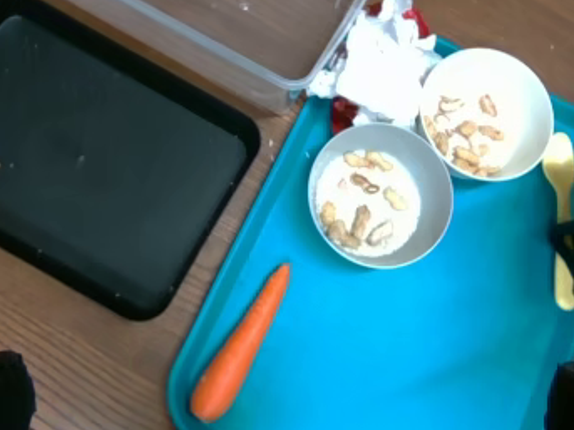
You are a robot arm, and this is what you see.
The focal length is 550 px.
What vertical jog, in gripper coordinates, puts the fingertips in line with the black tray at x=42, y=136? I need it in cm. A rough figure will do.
9 down
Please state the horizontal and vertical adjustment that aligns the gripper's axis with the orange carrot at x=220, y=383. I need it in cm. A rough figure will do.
5 to the left and 24 down
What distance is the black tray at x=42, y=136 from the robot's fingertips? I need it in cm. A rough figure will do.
43
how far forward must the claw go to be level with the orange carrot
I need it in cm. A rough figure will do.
24
